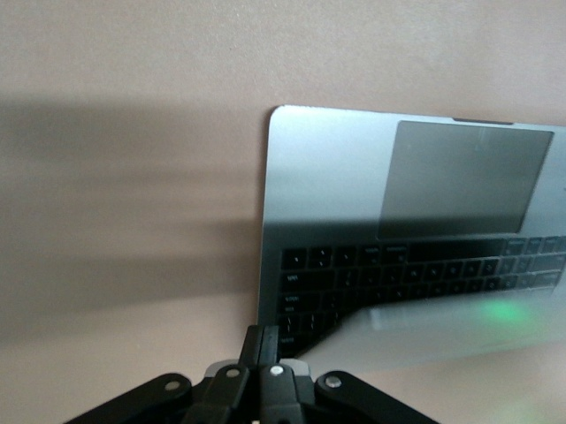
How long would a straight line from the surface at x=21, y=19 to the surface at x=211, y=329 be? roughly 205 millimetres
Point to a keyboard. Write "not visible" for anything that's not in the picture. x=416, y=274
